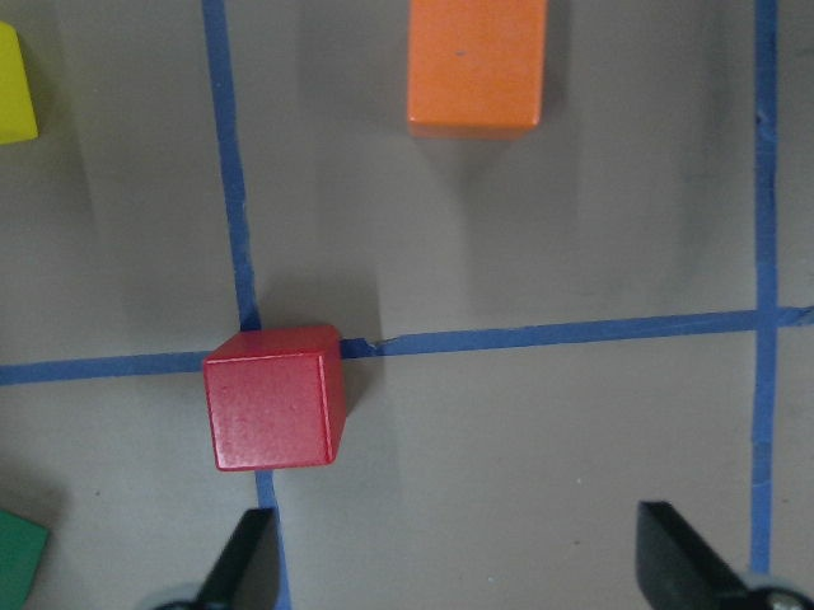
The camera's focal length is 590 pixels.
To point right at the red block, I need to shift seven centimetres left and two centimetres up.
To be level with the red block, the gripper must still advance eight centimetres.
